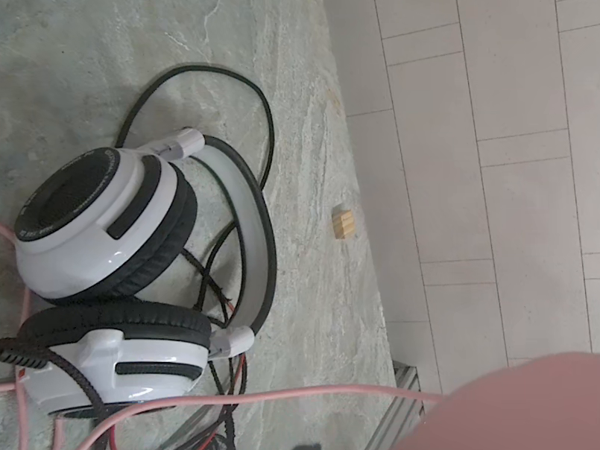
Range to the spot at (433, 165) (m)? No need to be exact. Just the number.
0.74

How much distance separates the camera from the spot at (173, 313) (m)? No need to be exact. Just the number.
0.33

What distance is the spot at (32, 375) from the camera at (m)? No need to be exact. Just the number.
0.32

How far is the spot at (416, 94) from where the picture was taken (m)? No need to be exact. Just the number.
0.72

Guess how far the spot at (466, 221) is from the lens. I need it in m. No need to be exact. Just the number.
0.74

